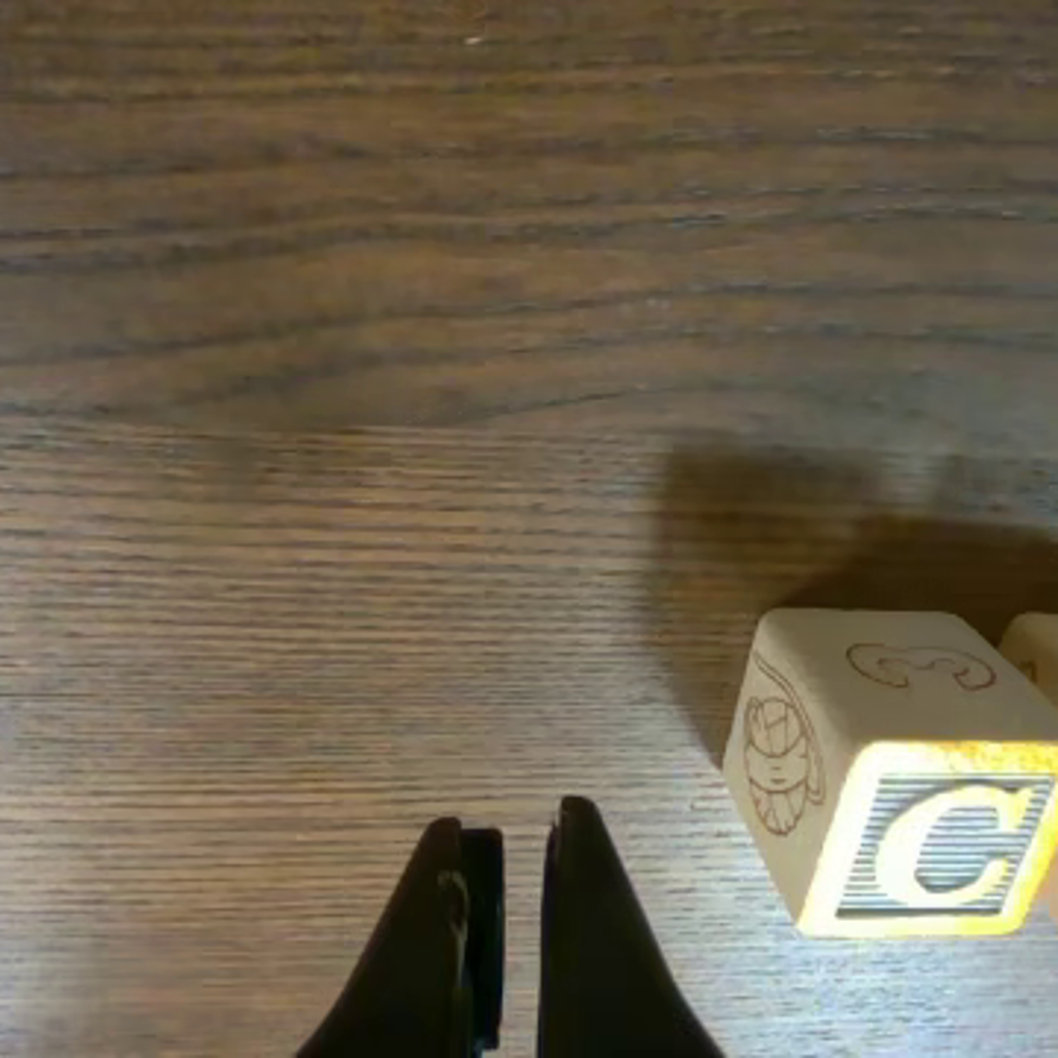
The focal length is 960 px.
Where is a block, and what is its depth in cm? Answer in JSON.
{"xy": [906, 762], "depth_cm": 10.8}
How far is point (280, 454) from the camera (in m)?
0.12
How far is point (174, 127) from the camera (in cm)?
10.0
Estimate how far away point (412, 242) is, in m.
0.11
